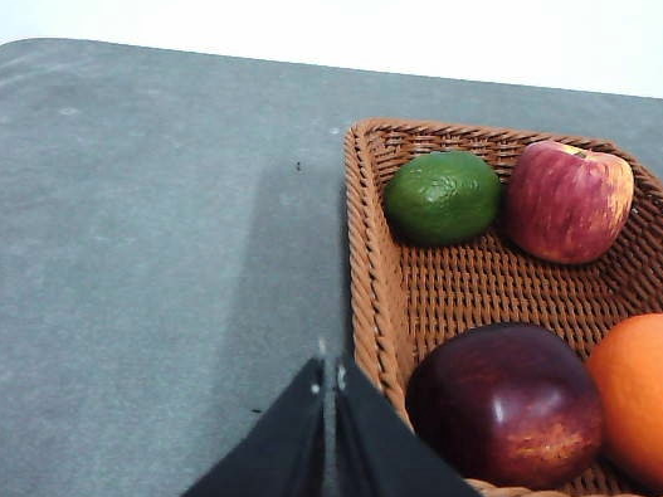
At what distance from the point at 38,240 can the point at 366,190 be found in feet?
0.667

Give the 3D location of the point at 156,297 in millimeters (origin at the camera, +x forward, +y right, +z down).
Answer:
(317, -96, 27)

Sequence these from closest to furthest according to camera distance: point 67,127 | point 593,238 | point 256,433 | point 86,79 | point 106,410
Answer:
point 256,433 → point 106,410 → point 593,238 → point 67,127 → point 86,79

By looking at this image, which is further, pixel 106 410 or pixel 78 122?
pixel 78 122

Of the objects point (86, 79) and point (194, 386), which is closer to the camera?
point (194, 386)

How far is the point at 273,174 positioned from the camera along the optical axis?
0.453 m

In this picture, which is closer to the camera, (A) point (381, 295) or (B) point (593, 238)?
(A) point (381, 295)

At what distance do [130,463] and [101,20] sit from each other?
608 millimetres

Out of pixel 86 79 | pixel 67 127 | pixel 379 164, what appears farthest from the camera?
pixel 86 79

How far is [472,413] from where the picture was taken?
193mm

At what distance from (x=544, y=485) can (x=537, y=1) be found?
625 mm

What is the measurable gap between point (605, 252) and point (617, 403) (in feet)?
0.569

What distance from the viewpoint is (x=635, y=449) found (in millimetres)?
209

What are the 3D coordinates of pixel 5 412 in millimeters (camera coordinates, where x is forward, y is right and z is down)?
(247, -138, 69)

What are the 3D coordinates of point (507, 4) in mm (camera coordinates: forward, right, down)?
(669, 207, -288)

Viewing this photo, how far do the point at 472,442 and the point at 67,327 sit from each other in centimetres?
20.7

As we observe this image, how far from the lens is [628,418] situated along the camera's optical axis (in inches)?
8.25

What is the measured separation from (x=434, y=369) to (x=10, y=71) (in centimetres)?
57.5

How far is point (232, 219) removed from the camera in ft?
1.282

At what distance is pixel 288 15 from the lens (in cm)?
67.8

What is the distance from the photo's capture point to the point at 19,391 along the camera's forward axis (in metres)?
0.256

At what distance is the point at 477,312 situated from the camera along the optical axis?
315 millimetres

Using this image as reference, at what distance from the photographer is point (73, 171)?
424mm
